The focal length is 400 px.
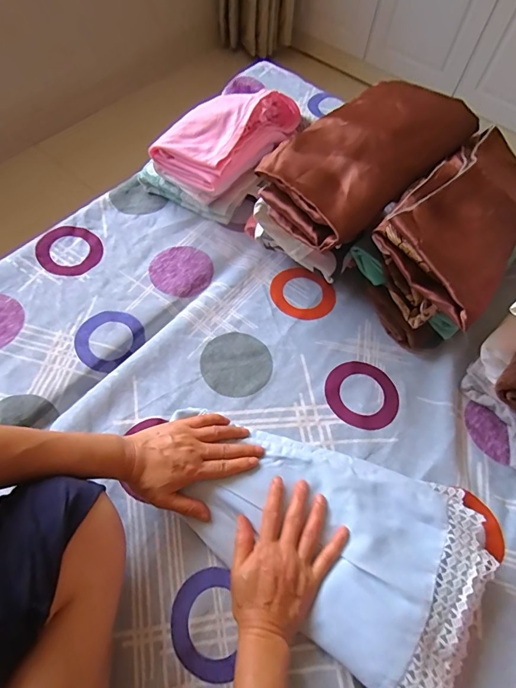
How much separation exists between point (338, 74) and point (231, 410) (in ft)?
4.946

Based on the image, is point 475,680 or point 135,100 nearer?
point 475,680

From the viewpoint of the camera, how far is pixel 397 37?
4.290 ft

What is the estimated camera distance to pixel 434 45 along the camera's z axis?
123.5cm

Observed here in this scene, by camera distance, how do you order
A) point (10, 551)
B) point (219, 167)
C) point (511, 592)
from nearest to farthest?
1. point (10, 551)
2. point (511, 592)
3. point (219, 167)

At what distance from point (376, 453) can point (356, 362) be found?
0.402 ft

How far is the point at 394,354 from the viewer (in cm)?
54.5

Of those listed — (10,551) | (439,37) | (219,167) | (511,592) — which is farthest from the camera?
(439,37)

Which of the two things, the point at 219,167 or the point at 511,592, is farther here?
the point at 219,167

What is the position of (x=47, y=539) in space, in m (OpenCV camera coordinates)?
(-0.161, 0.149, 0.303)

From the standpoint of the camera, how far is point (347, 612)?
0.377m

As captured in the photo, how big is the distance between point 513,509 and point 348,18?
5.260 feet

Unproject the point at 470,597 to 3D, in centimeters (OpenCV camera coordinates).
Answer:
(21.0, 25.0, 39.0)

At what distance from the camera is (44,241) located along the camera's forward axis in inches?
23.50

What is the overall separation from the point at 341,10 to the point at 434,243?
141.1cm

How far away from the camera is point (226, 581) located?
1.359 feet

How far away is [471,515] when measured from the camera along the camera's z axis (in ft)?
1.396

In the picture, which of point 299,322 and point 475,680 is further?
point 299,322

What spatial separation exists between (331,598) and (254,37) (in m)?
1.766

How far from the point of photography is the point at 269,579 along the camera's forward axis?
1.252ft

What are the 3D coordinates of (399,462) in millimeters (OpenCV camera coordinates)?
(171, 142, 477)

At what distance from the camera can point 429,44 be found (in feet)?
4.091

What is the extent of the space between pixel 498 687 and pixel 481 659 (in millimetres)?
23
